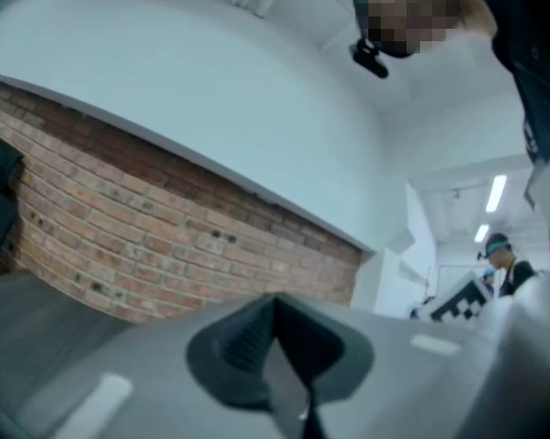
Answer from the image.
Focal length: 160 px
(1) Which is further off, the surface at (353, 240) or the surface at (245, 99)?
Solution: the surface at (353, 240)
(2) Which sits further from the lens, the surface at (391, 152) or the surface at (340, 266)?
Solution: the surface at (391, 152)
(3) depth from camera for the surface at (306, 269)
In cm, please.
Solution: 83 cm
